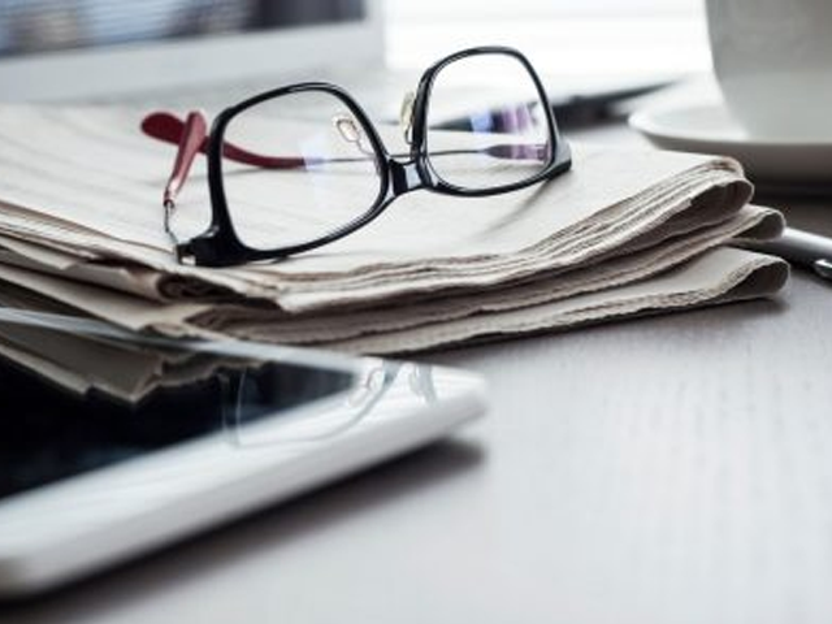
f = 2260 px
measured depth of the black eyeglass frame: 72.1 cm
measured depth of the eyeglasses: 73.9 cm
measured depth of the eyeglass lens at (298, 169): 79.1 cm
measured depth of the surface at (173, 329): 61.6 cm
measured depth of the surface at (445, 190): 73.0 cm
